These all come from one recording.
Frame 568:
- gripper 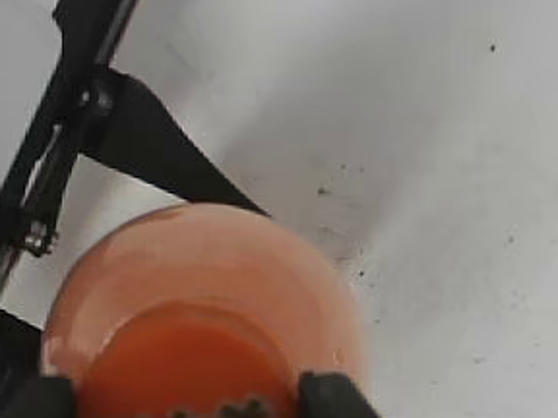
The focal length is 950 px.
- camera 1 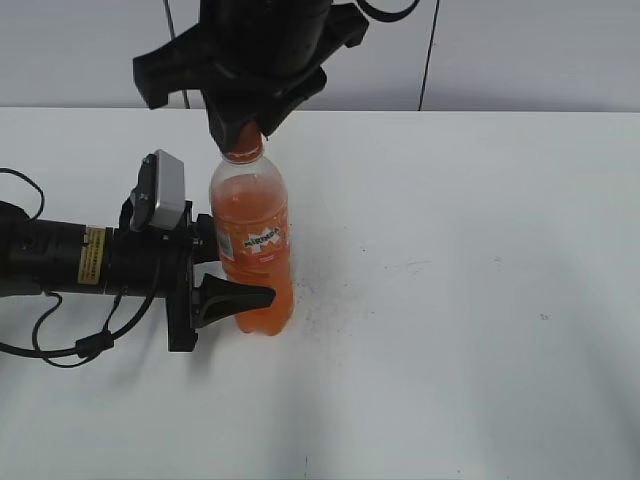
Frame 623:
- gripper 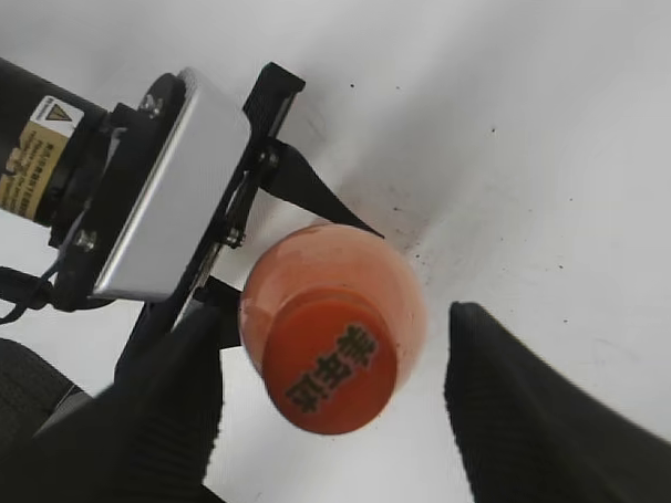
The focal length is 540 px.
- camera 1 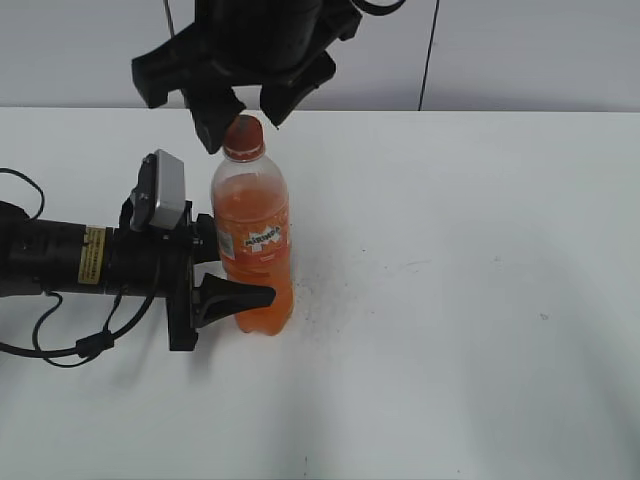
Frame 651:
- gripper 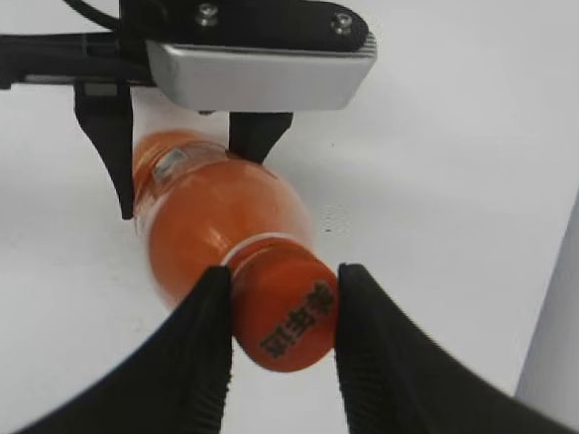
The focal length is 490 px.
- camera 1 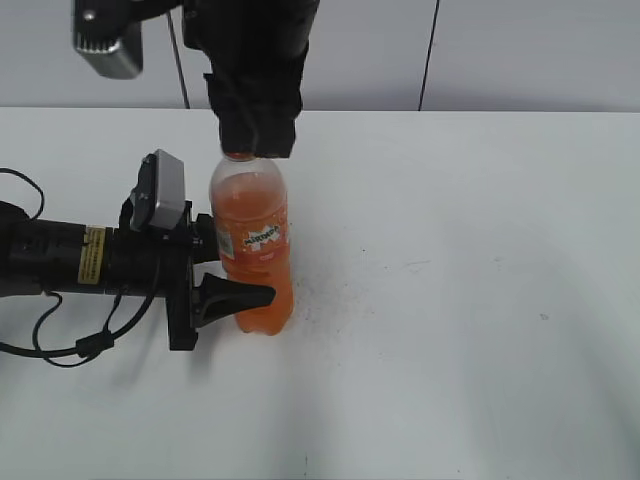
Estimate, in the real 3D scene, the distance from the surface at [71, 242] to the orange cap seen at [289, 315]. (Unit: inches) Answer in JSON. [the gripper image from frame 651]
{"value_in": 10.1}
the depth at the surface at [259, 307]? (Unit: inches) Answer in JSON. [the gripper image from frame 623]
{"value_in": 6.1}
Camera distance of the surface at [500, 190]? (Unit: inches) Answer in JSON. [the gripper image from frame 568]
{"value_in": 14.2}
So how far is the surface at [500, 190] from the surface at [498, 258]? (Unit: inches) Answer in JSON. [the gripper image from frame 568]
{"value_in": 1.0}
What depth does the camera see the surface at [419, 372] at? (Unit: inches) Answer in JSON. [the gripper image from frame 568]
{"value_in": 14.1}
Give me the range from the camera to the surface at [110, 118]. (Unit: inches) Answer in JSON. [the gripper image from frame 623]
{"value_in": 8.5}
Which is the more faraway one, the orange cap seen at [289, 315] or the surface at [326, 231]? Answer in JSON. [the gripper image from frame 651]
{"value": "surface at [326, 231]"}
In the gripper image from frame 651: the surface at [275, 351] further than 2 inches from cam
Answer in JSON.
{"value": true}
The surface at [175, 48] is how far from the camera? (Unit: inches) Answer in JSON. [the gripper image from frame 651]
{"value_in": 5.5}
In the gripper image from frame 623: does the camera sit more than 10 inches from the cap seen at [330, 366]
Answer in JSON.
{"value": false}
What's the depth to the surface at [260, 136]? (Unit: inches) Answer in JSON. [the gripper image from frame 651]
{"value_in": 10.1}
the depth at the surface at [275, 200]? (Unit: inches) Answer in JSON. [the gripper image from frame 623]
{"value_in": 13.9}
